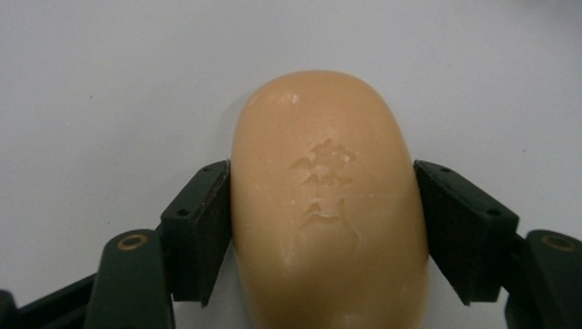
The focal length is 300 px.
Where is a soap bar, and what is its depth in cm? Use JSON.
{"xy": [330, 235], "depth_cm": 7.3}
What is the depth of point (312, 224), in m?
0.074
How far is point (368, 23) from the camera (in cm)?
13.0
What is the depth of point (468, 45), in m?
0.128
